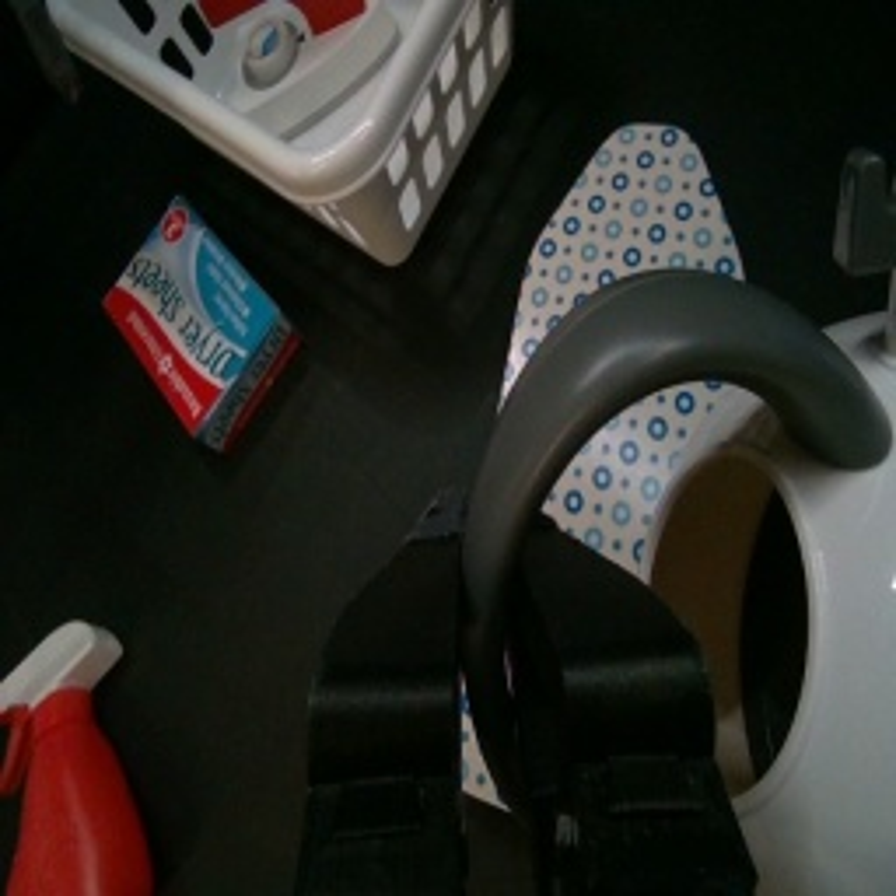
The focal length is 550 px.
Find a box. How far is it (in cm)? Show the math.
Location: (208, 334)
Opposite edges: (135, 256), (257, 396)
Span in the image = √((257 - 135)² + (396 - 256)²) = 186 px
True span ≈ 12.4 cm
Distance from the camera = focal length × true span / span in the image = 550 × 12.4 / 186 = 36.7 cm
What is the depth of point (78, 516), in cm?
38.4
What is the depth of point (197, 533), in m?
0.35
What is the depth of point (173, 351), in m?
0.35
